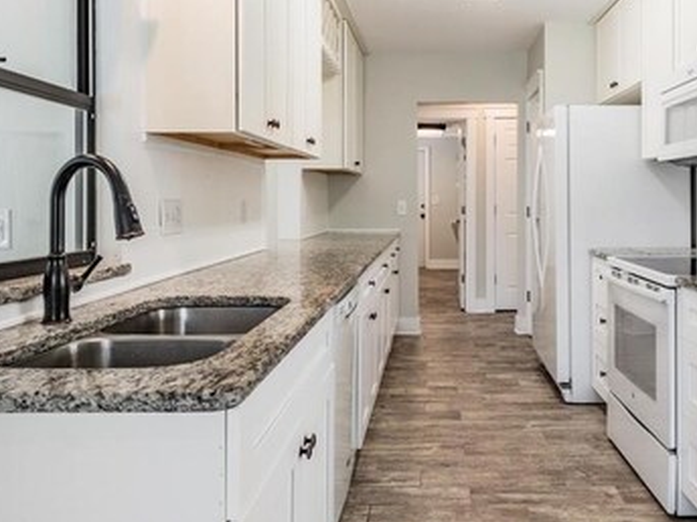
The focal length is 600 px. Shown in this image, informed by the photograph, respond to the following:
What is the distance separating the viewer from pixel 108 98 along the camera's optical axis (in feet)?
6.41

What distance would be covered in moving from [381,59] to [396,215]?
1348mm

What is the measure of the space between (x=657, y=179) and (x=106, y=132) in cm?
281

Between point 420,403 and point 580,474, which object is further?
point 420,403

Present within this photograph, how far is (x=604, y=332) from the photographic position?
3.11m

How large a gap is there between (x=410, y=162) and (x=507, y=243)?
1855 millimetres

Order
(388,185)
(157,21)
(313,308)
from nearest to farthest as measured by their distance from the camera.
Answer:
(313,308), (157,21), (388,185)

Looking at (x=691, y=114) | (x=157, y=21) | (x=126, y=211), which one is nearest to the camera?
(x=126, y=211)

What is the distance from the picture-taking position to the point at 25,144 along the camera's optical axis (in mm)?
1734

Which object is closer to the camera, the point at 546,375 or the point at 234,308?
the point at 234,308

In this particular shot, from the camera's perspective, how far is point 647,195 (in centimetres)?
325

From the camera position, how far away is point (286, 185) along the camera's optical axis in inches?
159

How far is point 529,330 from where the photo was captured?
4963 millimetres

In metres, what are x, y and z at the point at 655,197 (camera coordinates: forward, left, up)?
(3.24, -1.77, 0.36)

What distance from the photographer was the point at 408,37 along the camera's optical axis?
4551 millimetres

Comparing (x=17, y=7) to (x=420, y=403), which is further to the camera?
(x=420, y=403)

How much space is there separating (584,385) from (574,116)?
5.09ft

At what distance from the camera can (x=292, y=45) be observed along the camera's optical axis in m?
2.64

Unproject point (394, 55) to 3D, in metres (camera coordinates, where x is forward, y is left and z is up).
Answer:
(5.05, -0.40, 1.77)

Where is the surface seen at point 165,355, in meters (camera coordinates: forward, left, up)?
(1.54, 0.42, -0.21)

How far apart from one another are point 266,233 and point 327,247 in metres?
0.35

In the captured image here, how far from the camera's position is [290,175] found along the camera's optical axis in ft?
13.3

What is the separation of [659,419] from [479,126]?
4.60 m
